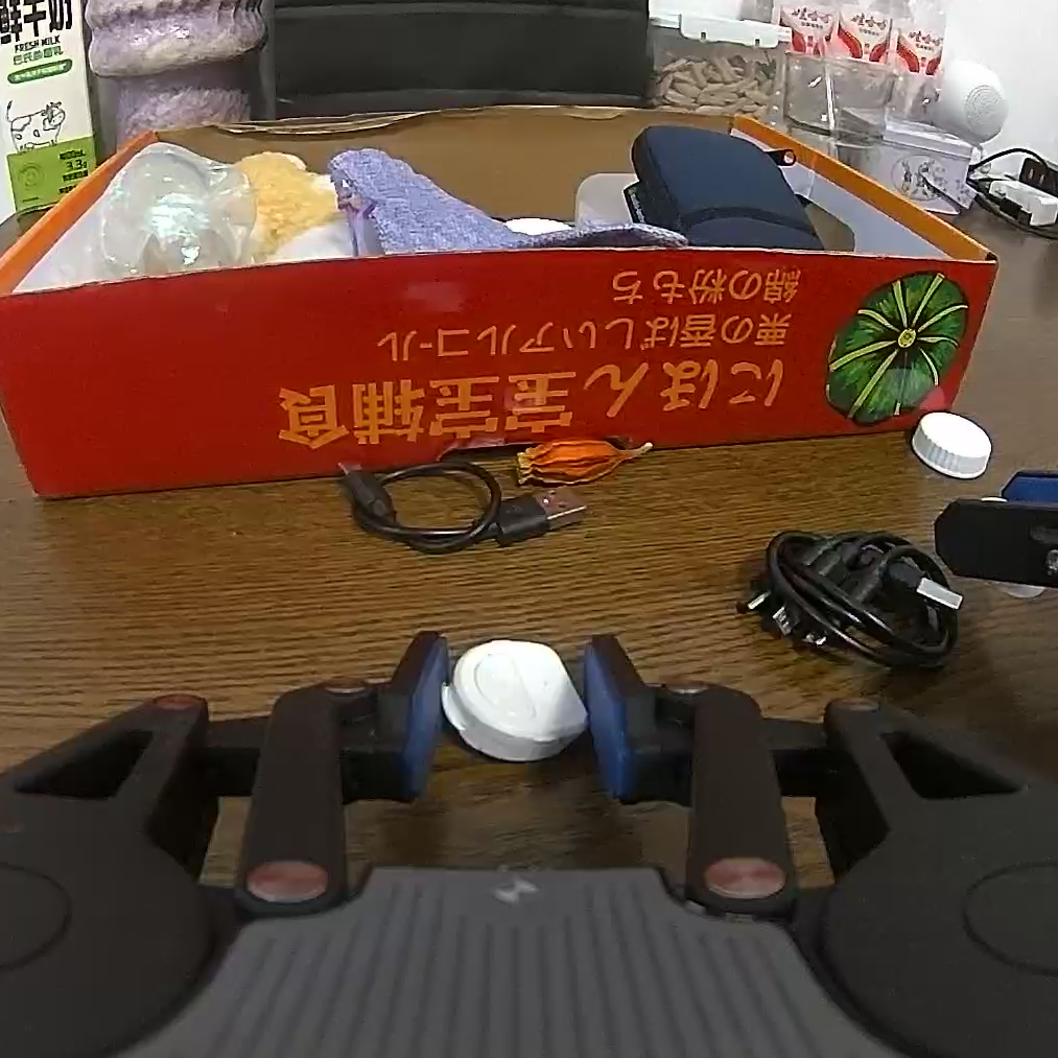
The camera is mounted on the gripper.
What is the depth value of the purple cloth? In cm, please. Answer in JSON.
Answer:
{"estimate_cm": 27.8}
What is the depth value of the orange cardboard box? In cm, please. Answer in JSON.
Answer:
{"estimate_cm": 22.3}
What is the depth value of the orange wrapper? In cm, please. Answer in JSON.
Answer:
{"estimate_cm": 23.2}
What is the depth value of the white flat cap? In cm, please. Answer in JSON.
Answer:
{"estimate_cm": 15.4}
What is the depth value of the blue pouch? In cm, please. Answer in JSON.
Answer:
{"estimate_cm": 28.9}
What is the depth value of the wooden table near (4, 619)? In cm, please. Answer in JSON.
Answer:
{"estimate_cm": 18.0}
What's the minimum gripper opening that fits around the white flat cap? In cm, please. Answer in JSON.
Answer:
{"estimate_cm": 2.7}
